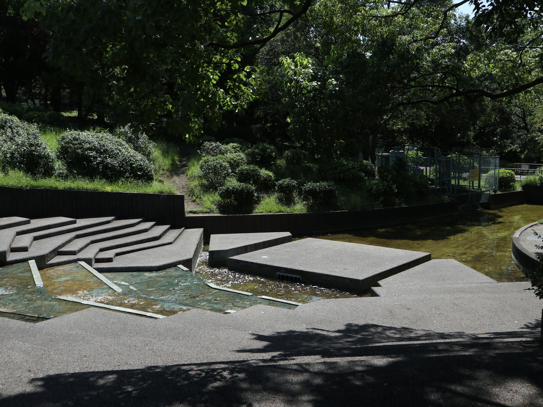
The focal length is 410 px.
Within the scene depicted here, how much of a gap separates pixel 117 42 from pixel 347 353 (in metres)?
4.63

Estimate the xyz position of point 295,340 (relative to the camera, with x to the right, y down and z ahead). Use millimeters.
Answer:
(261, 1503, 4542)

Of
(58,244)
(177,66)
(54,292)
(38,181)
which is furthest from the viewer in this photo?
(38,181)

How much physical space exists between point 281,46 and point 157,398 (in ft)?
64.9

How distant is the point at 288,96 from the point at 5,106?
14333 mm

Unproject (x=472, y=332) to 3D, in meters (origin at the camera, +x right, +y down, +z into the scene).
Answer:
(2.39, 1.54, 4.87)

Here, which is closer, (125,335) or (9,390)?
(9,390)

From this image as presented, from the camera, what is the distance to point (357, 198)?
15723mm

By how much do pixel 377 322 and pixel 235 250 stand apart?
17.0 ft

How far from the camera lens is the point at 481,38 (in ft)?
66.2

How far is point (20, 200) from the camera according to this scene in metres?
10.8

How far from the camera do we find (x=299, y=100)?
7.28m

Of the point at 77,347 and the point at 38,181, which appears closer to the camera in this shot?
the point at 77,347

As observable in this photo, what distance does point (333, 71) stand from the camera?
746 cm

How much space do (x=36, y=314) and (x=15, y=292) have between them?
1.34 metres

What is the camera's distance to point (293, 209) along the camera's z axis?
14.1m

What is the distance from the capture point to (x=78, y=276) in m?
7.62

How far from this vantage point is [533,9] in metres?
6.65

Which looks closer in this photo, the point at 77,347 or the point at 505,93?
the point at 77,347

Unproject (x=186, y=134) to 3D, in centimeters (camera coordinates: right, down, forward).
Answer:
(-126, -103, 619)

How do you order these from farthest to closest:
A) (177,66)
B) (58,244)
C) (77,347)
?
(58,244) → (177,66) → (77,347)

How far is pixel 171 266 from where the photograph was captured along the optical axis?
28.6ft

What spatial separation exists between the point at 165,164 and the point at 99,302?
1055 cm
